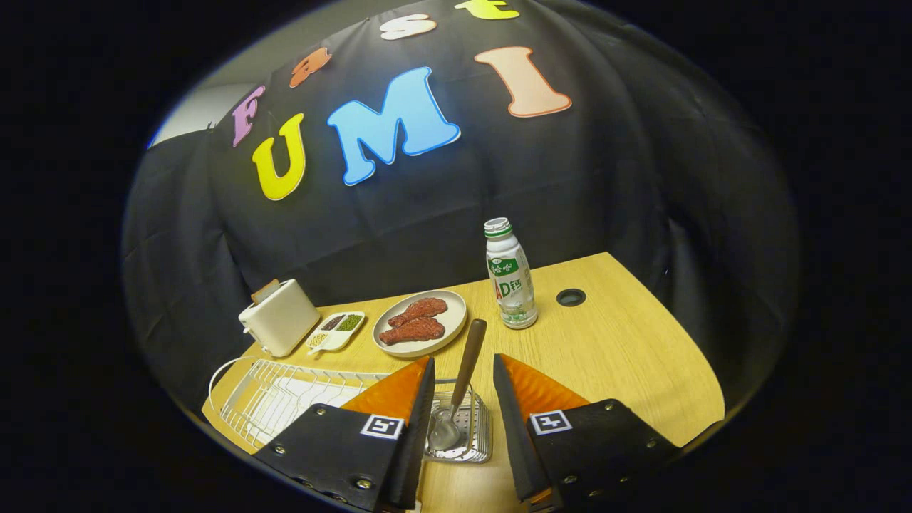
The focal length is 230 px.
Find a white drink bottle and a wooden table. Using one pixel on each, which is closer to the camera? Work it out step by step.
White drink bottle: at (510, 274), depth: about 30.8 cm
Wooden table: at (627, 356), depth: about 22.4 cm
Compare the depths: 22.4 < 30.8
Closer: wooden table
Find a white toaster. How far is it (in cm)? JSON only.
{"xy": [279, 318], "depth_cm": 47.2}
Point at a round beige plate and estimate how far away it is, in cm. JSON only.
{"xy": [453, 315], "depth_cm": 44.5}
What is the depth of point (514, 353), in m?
0.315
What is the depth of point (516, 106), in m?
0.407
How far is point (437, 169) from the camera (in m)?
0.504
